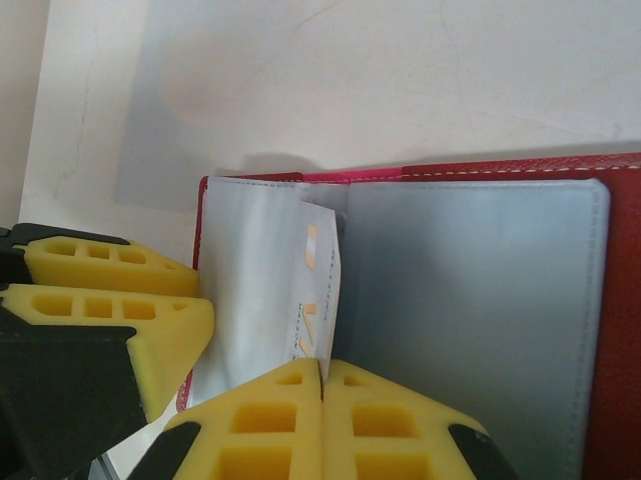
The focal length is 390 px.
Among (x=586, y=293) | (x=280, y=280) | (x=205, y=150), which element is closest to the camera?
(x=586, y=293)

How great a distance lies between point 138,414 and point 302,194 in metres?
0.086

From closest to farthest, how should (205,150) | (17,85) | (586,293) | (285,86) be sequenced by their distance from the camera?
1. (586,293)
2. (285,86)
3. (205,150)
4. (17,85)

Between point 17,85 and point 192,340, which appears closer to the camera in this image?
point 192,340

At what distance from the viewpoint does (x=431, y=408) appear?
0.223 ft

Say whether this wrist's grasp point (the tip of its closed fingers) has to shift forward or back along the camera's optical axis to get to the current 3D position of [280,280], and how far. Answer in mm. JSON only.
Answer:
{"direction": "forward", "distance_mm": 31}

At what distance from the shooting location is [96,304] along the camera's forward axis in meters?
0.122

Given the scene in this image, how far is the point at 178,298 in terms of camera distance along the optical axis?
140mm

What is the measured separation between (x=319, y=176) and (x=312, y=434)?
0.088 m

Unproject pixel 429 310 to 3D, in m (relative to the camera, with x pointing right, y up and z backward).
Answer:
(0.028, -0.018, -0.100)

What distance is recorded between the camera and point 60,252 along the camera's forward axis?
0.479ft

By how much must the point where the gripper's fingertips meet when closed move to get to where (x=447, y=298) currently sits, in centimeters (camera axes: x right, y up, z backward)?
(3.1, 1.9, -0.3)

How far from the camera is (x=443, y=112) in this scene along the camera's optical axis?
4.10 inches

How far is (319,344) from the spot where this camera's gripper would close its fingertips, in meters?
0.008

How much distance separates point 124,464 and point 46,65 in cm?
42.9

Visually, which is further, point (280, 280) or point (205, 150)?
point (205, 150)

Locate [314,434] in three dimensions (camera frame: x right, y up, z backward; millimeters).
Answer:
(-1, -30, -60)

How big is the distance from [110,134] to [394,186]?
0.242m

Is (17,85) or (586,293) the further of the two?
(17,85)

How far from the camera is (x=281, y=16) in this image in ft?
0.504

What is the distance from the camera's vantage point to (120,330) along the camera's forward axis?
113 millimetres

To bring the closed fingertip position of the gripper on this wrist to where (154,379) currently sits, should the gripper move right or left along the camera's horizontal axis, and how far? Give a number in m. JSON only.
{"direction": "left", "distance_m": 0.052}

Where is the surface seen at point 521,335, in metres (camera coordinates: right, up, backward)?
(0.044, -0.021, -0.085)

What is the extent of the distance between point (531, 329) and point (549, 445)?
0.91 inches

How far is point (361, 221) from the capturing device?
0.116 meters

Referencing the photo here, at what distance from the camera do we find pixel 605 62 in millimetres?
80

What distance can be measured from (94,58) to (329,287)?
0.324m
